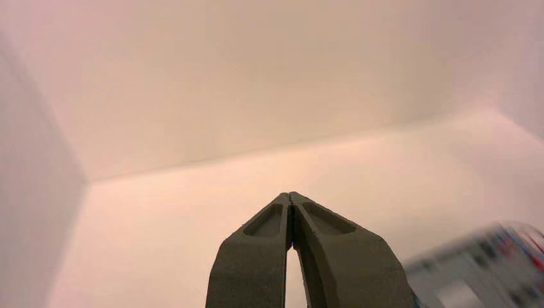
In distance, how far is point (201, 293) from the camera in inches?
17.90

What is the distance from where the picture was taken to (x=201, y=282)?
1.537 feet

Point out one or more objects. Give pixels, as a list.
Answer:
- box (478, 270)
